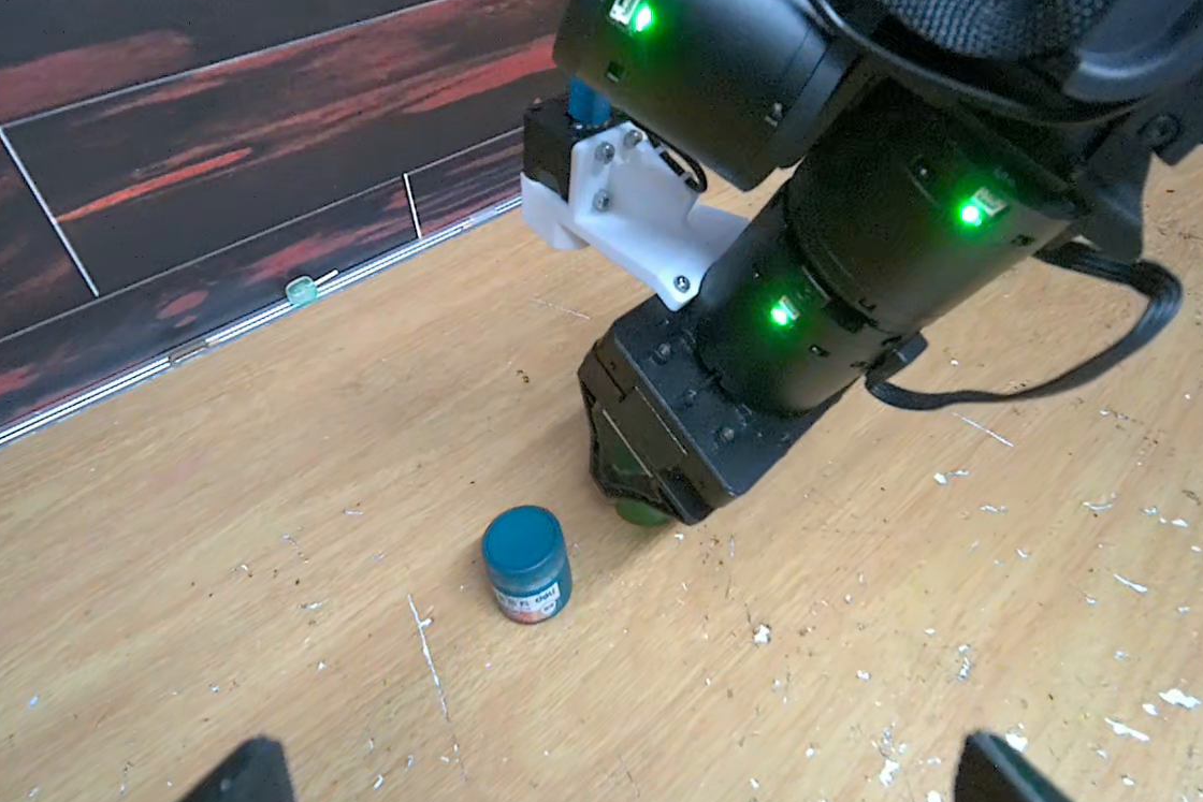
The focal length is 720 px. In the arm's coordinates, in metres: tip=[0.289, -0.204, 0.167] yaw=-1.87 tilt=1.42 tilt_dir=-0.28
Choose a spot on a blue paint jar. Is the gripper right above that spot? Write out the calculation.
Blue paint jar: pixel (526, 537)
Where the gripper would land: below the image
Gap right in the image ≈ -0.045 m
Gap up in the image ≈ 0.147 m
Image right, in the arm's axes = (cos(yaw), sin(yaw)) = (cos(-1.87), sin(-1.87)) = (-0.295, -0.956)
Image up, in the arm's axes = (-sin(yaw), cos(yaw)) = (0.956, -0.295)
Move = gap right × image right + gap up × image up = -0.045 × (-0.295, -0.956) + 0.147 × (0.956, -0.295) = (0.154, 0.000) m
Goal = tip + move = (0.289, -0.204) + (0.154, 0.000) = (0.443, -0.204) m
Length of the move = √(0.154² + 0.000²) = 0.154 m
Lined up (within 0.02 m)? 0.154 ≥ 0.02, so no
